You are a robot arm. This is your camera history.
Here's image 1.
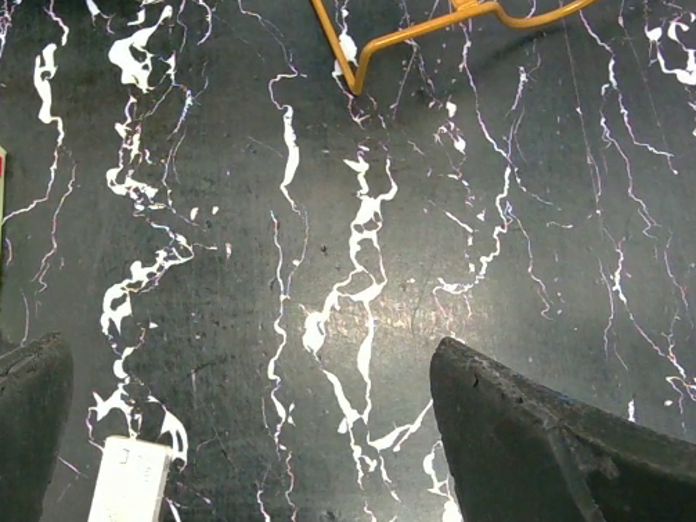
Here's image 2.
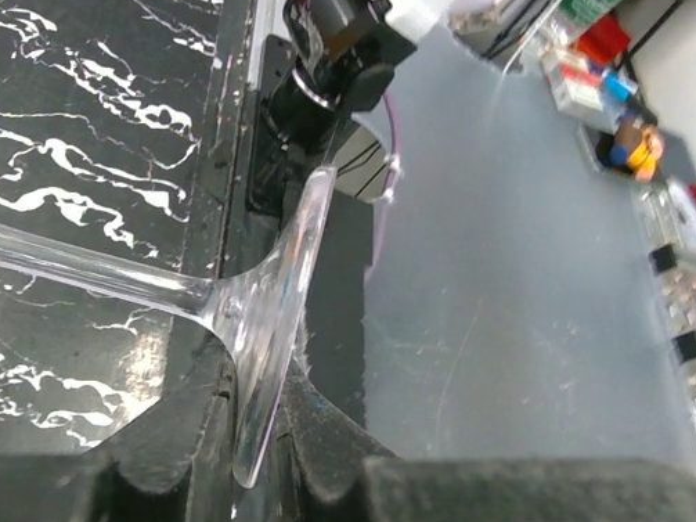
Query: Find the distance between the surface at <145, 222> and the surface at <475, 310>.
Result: 29.5 centimetres
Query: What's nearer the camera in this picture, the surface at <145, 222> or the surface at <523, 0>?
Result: the surface at <145, 222>
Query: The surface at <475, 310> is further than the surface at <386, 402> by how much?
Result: 9.8 centimetres
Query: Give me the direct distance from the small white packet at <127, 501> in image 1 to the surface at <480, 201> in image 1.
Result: 23.6 centimetres
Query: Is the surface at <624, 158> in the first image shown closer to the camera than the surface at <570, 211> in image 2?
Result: yes
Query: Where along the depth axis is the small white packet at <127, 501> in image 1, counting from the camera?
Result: 26.7 centimetres
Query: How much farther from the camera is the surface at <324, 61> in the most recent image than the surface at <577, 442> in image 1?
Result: 32.0 centimetres
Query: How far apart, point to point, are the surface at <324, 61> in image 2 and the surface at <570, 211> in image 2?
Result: 39.6 centimetres
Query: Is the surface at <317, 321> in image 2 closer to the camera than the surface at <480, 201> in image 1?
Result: no
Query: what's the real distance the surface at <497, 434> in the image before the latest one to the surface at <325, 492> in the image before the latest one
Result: 19.9 centimetres
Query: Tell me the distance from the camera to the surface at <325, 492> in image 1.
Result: 29.1 centimetres
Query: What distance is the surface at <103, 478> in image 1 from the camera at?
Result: 26.8 centimetres
